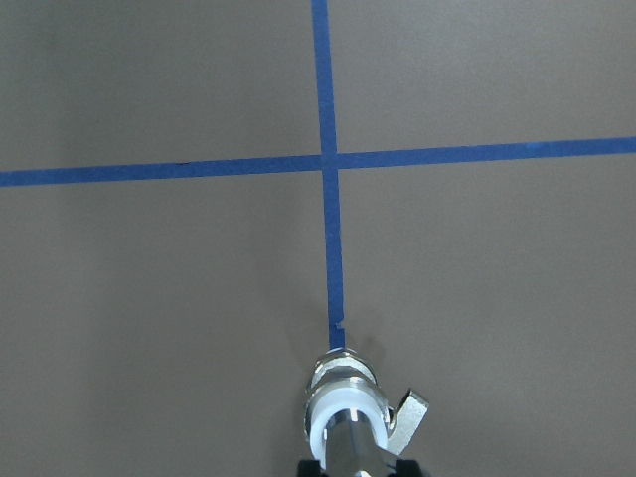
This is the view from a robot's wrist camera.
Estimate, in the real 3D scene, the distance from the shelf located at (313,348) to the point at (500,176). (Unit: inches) Can't see any shelf.
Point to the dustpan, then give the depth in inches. Not in frame.
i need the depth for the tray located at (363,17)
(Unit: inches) Not in view.
